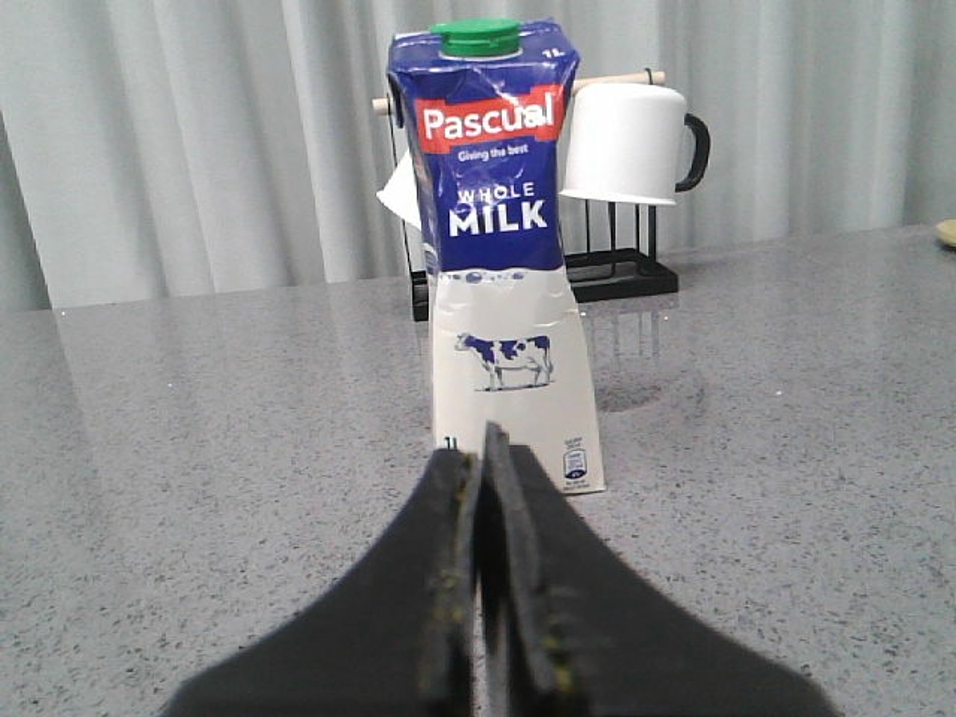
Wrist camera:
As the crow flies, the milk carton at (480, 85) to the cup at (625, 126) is 30.0 cm.
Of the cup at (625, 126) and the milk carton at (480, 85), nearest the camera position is the milk carton.
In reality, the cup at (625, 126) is 8.4 cm wide.
